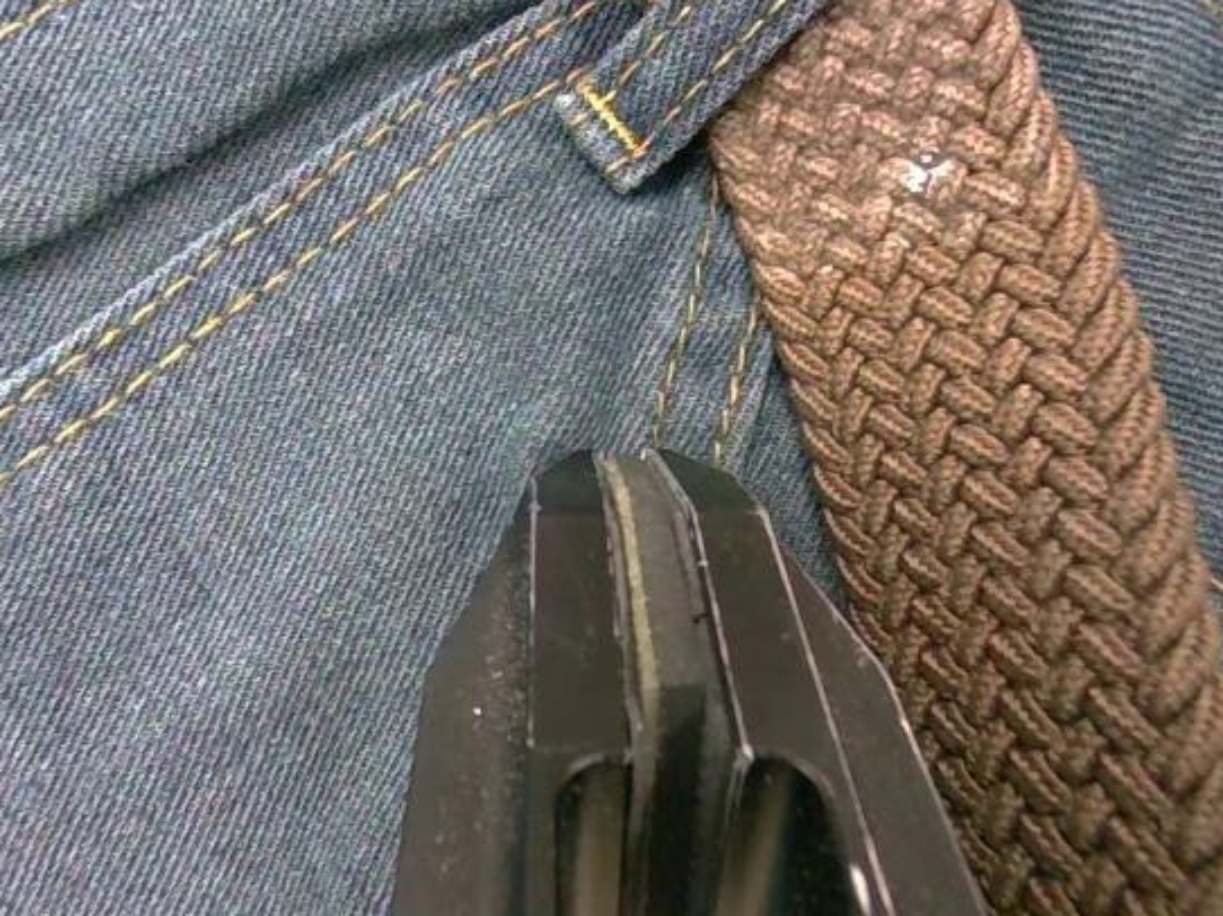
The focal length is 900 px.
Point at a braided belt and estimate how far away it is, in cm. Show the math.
Pixel: (962, 402)
Opposite edges: (830, 532), (1166, 430)
Size in pixels = sqrt((1166 - 830)^2 + (532 - 430)^2) = 351 px
Physical size ≈ 3.1 cm
Distance from the camera = focal length * physical size / size in pixels = 900 * 3.1 / 351 = 7.9 cm
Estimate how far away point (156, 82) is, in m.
0.089
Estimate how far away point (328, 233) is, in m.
0.094
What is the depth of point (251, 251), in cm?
9.4
